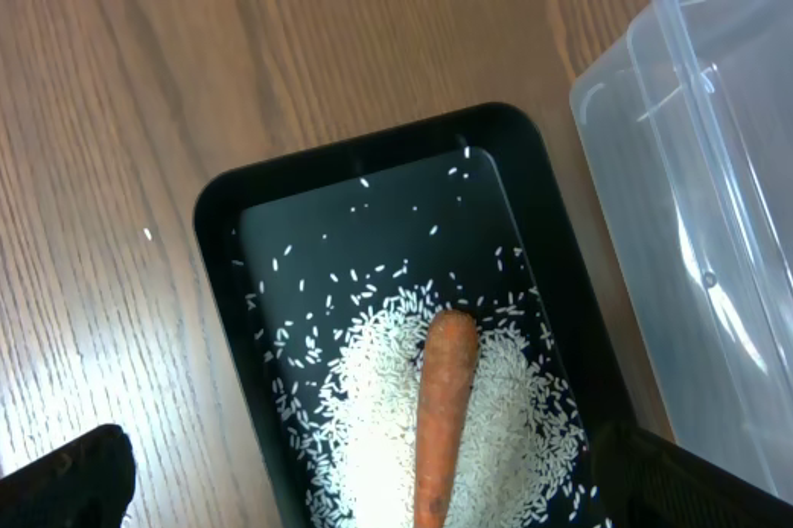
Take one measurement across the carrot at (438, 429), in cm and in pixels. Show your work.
True size ~ 2.5 cm
Edges: (415, 426), (462, 432)
Apparent size = sqrt((462 - 415)**2 + (432 - 426)**2) = 47 px
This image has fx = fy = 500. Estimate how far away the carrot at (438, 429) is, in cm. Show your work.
Distance = focal length * true size / apparent size = 500 * 2.5 / 47 = 26.6 cm
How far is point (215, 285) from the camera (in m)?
0.26
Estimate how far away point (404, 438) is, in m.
0.28
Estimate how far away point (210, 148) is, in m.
0.28
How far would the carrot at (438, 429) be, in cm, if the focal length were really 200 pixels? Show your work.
Distance = focal length * true size / apparent size = 200 * 2.5 / 47 = 10.6 cm
